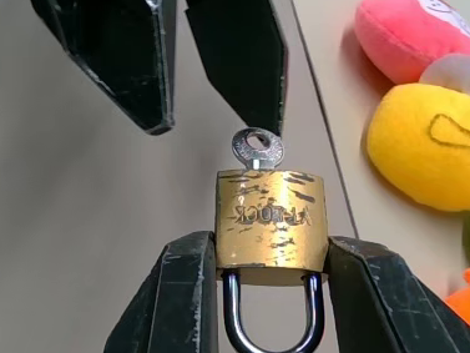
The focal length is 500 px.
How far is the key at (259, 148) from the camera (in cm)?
12.7
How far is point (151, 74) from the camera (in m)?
0.084
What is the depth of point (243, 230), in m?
0.106
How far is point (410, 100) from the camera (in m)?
0.278
